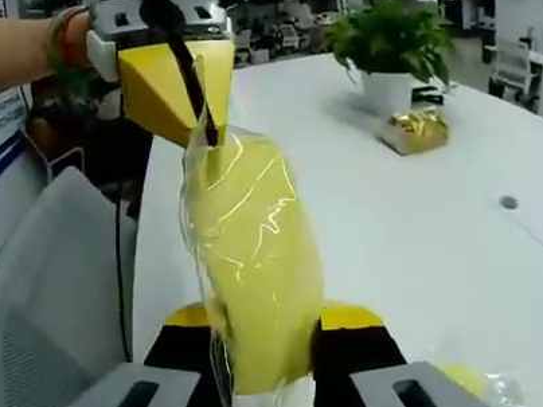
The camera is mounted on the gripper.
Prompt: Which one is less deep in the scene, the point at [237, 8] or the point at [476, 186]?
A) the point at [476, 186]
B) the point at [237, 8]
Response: A)

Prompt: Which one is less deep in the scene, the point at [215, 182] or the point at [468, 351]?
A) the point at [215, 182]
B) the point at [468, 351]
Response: A)

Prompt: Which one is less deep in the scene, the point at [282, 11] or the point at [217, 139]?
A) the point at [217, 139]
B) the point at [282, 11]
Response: A)

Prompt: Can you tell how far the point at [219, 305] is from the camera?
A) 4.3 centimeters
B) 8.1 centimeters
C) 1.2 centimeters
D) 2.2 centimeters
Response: B)

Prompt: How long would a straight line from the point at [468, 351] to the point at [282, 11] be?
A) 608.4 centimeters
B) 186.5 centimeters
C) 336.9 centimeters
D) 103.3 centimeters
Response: A)

